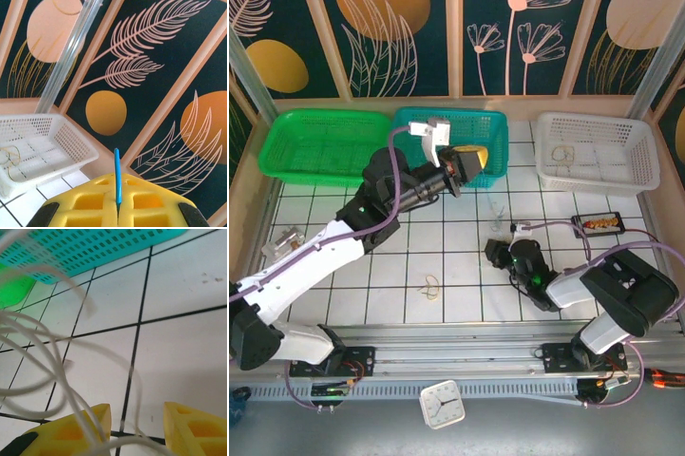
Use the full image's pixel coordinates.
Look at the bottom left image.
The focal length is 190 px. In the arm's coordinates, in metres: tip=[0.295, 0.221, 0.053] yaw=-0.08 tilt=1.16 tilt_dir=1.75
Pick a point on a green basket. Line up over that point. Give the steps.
Green basket: pixel (0, 295)
Where the gripper would land: (170, 428)
Gap right in the image ≈ -0.306 m
Gap up in the image ≈ 0.274 m
Image right, in the arm's axes = (cos(yaw), sin(yaw)) = (cos(-0.08), sin(-0.08)) = (0.997, -0.080)
Image up, in the arm's axes = (-sin(yaw), cos(yaw)) = (0.080, 0.997)
Move = gap right × image right + gap up × image up = -0.306 × (0.997, -0.080) + 0.274 × (0.080, 0.997) = (-0.283, 0.298) m
Goal = tip + move = (0.295, 0.221) + (-0.283, 0.298) = (0.012, 0.519) m
Length of the move = √((-0.283)² + 0.298²) = 0.411 m
Lined up before moving (within 0.02 m)? 0.411 ≥ 0.02, so no
